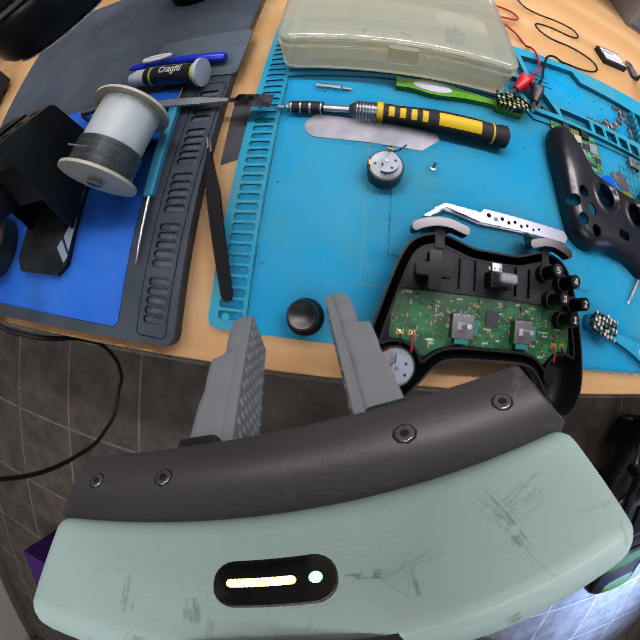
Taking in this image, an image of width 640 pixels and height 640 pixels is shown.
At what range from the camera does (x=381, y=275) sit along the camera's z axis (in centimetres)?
20.4

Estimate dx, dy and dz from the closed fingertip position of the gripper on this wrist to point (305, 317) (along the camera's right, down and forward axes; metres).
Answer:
(0.004, -0.003, 0.035)

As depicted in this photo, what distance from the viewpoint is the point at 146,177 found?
0.679 feet

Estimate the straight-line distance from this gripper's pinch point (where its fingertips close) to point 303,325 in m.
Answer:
0.034

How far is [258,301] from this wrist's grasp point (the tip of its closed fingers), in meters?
0.062

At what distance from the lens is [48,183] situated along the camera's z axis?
164 millimetres

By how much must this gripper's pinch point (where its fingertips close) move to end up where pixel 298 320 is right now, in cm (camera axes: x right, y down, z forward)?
(0.0, -0.2, 3.5)

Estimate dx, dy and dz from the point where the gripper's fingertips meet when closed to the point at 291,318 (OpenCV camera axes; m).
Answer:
(-0.004, -0.003, 0.034)

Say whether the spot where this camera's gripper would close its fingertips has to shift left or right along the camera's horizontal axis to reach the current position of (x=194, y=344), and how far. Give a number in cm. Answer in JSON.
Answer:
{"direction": "left", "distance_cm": 7.2}

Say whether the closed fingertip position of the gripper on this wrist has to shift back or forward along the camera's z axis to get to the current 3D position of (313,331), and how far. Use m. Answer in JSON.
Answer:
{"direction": "forward", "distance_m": 0.048}

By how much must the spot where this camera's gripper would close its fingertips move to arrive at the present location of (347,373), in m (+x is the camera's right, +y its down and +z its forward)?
(0.020, 0.014, -0.055)

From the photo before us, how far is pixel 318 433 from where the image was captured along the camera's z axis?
0.206 feet

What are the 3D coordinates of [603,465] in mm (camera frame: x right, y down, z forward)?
(1117, 573, 871)

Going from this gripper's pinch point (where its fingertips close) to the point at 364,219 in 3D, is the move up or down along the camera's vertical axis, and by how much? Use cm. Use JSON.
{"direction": "up", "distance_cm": 6.7}

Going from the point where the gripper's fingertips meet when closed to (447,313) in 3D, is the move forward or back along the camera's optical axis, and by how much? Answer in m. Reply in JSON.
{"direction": "forward", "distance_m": 0.027}

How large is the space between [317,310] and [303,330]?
0.045 ft

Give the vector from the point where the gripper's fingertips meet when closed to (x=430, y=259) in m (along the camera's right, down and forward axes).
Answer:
(0.068, -0.033, 0.007)

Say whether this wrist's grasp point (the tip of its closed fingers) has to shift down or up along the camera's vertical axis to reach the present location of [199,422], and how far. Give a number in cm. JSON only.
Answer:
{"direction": "down", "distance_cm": 2.9}

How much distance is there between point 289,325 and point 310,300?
0.065ft

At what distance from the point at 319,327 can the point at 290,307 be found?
2.5 cm
